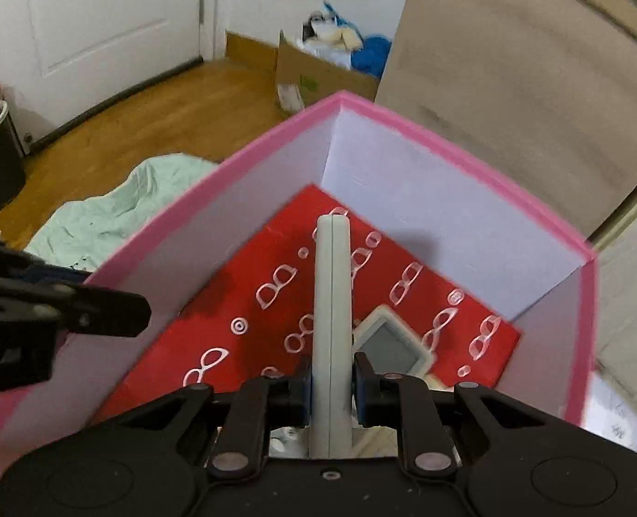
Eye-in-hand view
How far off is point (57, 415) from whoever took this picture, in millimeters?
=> 111 mm
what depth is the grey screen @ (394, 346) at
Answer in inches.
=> 8.0 in
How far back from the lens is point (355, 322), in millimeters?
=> 216 mm
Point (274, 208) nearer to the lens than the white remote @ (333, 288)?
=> no
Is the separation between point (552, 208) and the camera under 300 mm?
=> no
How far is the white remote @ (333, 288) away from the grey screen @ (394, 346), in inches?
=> 3.4 in
